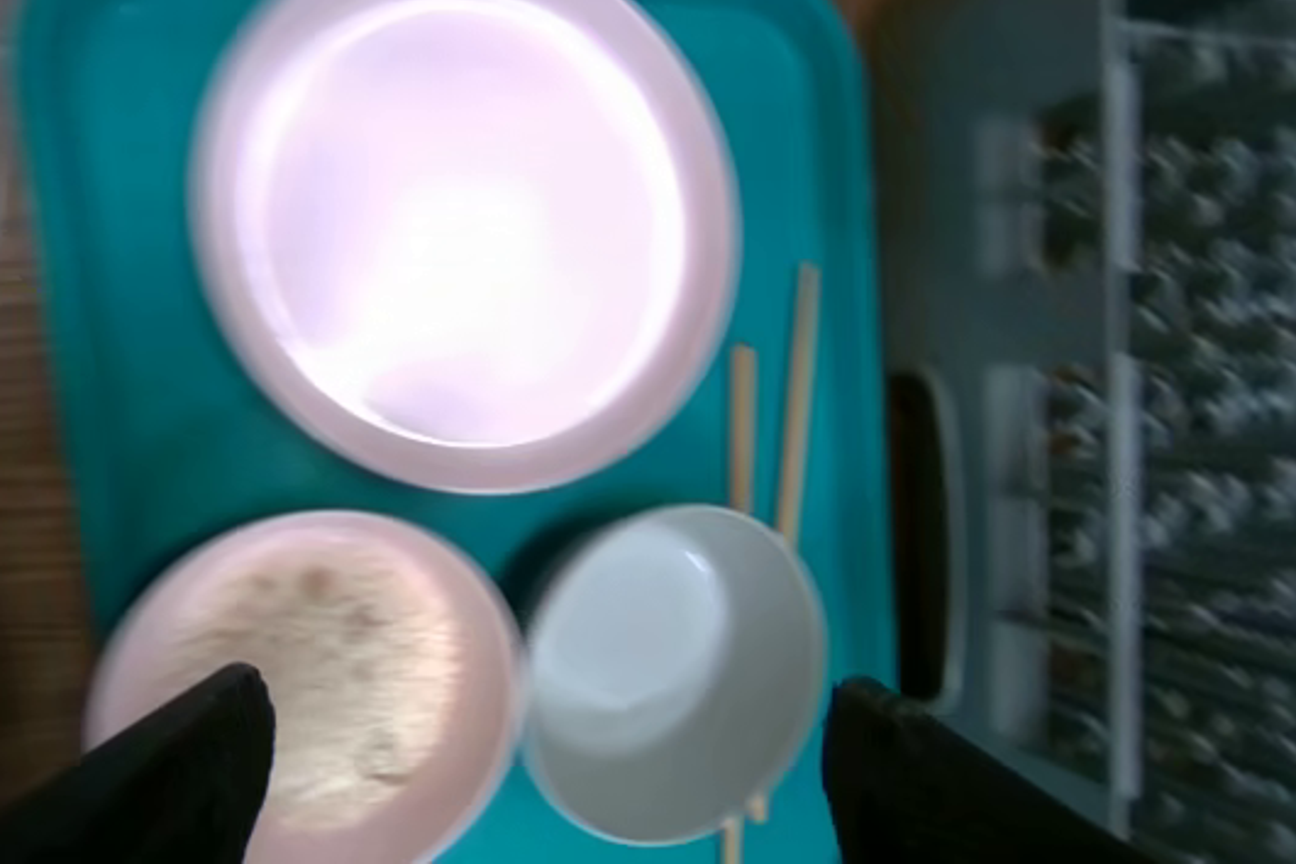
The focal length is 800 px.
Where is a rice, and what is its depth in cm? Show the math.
Position in the image: (330, 616)
Edge pixels: (249, 567), (409, 782)
Size in pixels = √((409 - 249)² + (782 - 567)²) = 268 px
True size ≈ 9.0 cm
Distance = focal length · true size / size in pixels = 800 · 9.0 / 268 = 26.9 cm
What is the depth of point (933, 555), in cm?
35.0
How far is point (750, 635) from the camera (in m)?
0.316
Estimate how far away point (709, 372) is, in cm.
32.2
